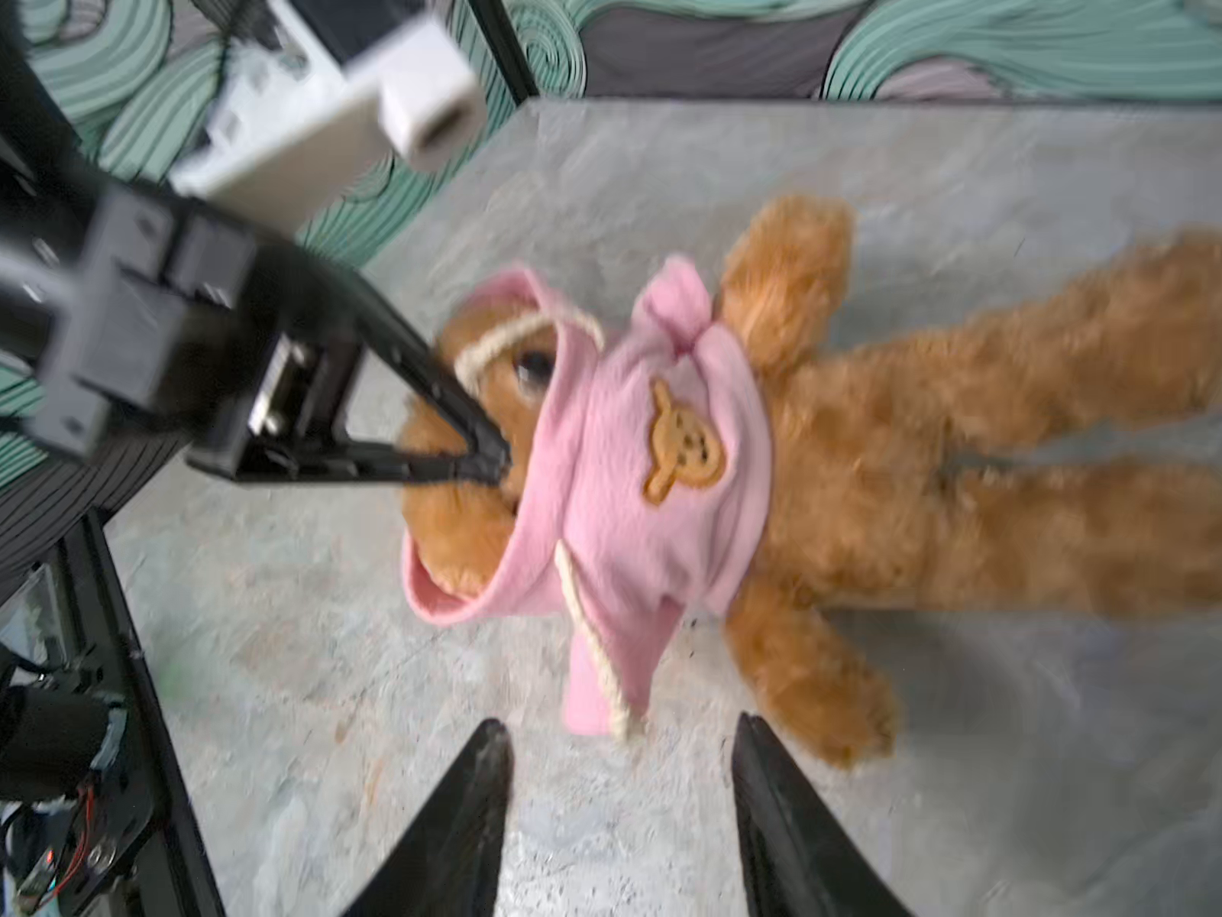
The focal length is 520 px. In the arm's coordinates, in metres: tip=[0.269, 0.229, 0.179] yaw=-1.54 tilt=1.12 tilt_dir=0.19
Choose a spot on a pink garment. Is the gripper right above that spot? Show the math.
Pink garment: at (661, 555)
Where the gripper would land: (741, 807)
Gap right in the picture ~ -0.001 m
Gap up in the picture ~ 0.058 m
Picture right, in the arm's axes = (cos(yaw), sin(yaw)) = (cos(-1.54), sin(-1.54)) = (0.031, -1.000)
Picture up, in the arm's axes = (-sin(yaw), cos(yaw)) = (1.000, 0.031)
Move = gap right * picture right + gap up * picture up = -0.001 * (0.031, -1.000) + 0.058 * (1.000, 0.031) = (0.058, 0.003) m
New position = tip + move = (0.269, 0.229) + (0.058, 0.003) = (0.327, 0.232) m
Length of the move = sqrt(0.058**2 + 0.003**2) = 0.058 m
Lined up (within 0.02 m)? 0.058 >= 0.02, so no
